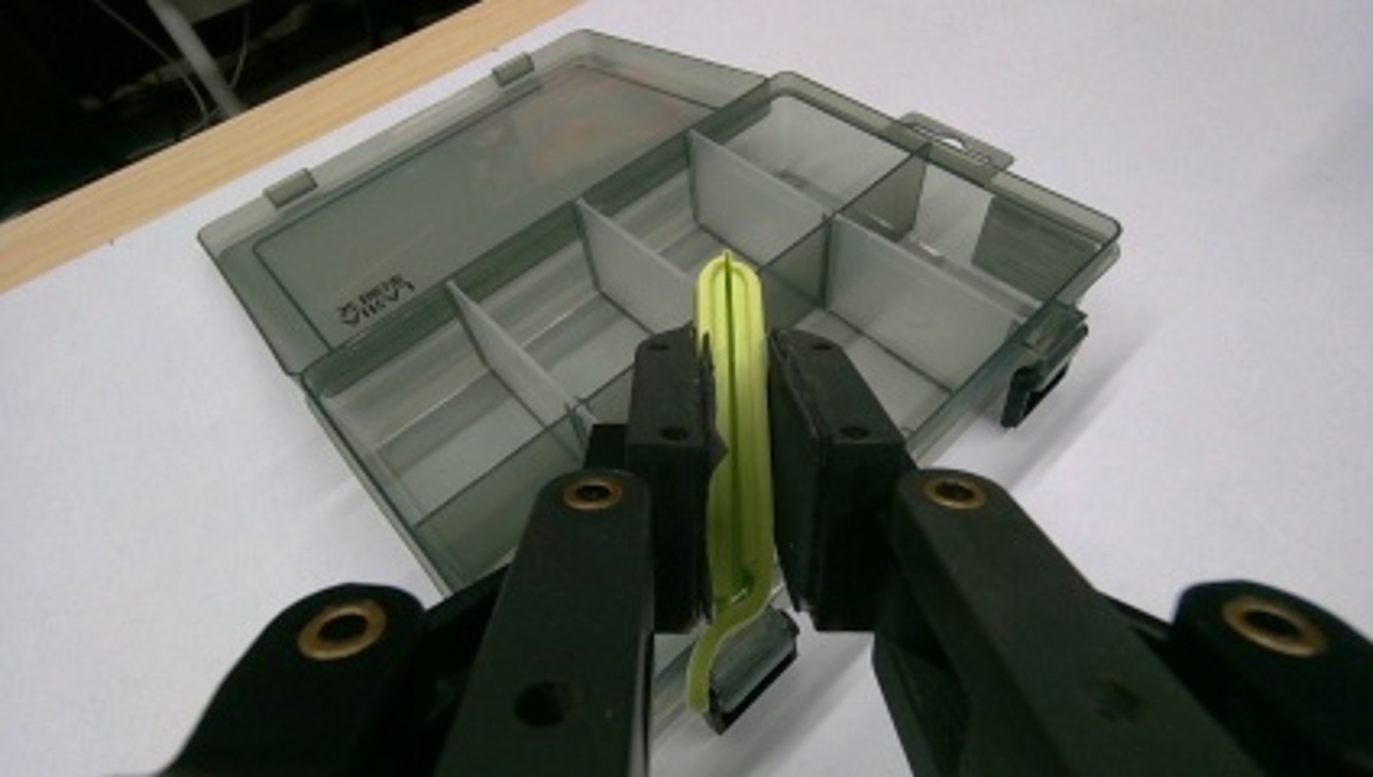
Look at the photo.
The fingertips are 8.5 cm off the table.
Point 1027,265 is 1.7 cm above the table.
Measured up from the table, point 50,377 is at 0.0 cm.
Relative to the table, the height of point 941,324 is 2.4 cm.
